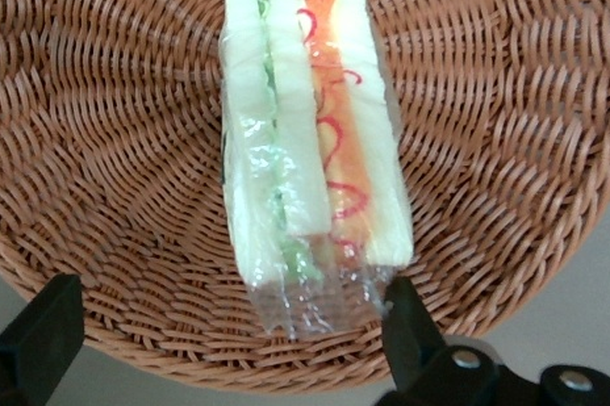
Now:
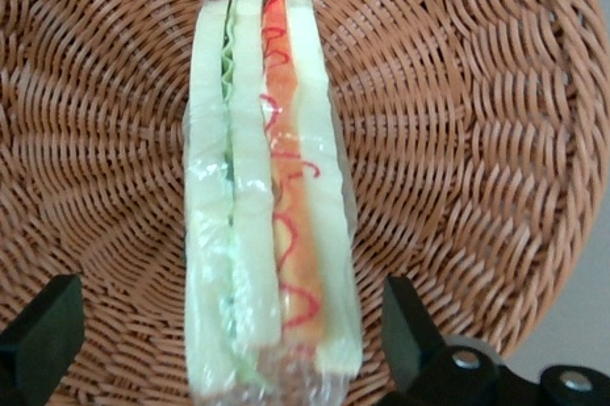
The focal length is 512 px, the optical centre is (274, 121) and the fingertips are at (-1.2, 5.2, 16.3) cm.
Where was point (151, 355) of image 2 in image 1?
[209, 300]
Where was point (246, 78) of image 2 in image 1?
out of view
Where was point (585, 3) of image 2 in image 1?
out of view
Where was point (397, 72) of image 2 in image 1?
out of view
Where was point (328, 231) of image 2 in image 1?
[373, 130]
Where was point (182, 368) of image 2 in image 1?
[240, 309]
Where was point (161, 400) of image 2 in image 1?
[224, 340]
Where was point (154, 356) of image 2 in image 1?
[212, 301]
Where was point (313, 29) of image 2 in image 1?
out of view
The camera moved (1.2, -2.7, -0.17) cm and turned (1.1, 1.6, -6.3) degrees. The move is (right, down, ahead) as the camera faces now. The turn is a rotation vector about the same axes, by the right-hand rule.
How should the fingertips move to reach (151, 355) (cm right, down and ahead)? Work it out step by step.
Match in image 1: (209, 300)
Lens distortion: small
Corrected for the turn = (209, 300) rotated by (-1.1, -1.6, 6.3) degrees = (174, 303)
Disparity in y = 303 − 355 = -52 px
Pixels from centre = 303 − 121 = 182 px
Depth = (focal length × move down − pixels from centre × move ahead) / disparity = (512 × (-2.7) − 182 × (-0.17)) / (-52) = (-1382.4 − (-30.94)) / (-52) = -1351.46 / (-52) = 26.0 cm
Right of the camera = (x − centre x) × depth / focal length = (151 − 274) × 26.0 / 512 = -6.2 cm
Down from the camera = (y − centre y) × depth / focal length = (355 − 121) × 26.0 / 512 = 11.9 cm
Offset = (right, down, depth) − fingertips = (-6.2, 11.9, 26.0) − (-1.2, 5.2, 16.3) = (-5.0, 6.7, 9.7) cm
Between the fingers? no
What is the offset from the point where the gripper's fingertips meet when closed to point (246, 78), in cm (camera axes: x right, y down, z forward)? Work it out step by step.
Match in image 1: out of view, so can't triangulate
Depth ≈ 18.6 cm
Right of the camera = (x − centre x) × depth / focal length = (246 − 274) × 18.6 / 512 = -1.0 cm
Down from the camera = (y − centre y) × depth / focal length = (78 − 121) × 18.6 / 512 = -1.6 cm
Offset = (right, down, depth) − fingertips = (-1.0, -1.6, 18.6) − (-1.2, 5.2, 16.3) = (0.2, -6.8, 2.3) cm
Between the fingers? no
